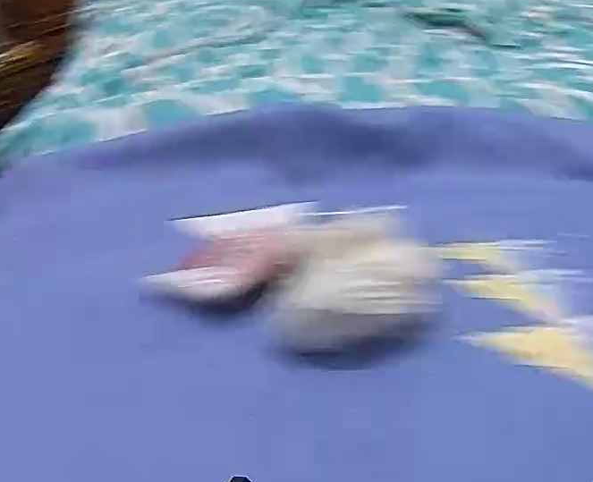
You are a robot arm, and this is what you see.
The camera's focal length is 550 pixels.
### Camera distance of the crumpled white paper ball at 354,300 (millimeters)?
213

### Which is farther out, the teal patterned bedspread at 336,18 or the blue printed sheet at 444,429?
teal patterned bedspread

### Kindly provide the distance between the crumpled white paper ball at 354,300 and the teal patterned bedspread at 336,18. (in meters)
0.904

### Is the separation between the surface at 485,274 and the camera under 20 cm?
No.

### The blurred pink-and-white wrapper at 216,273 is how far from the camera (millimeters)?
278

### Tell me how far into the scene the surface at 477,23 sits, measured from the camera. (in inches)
35.9

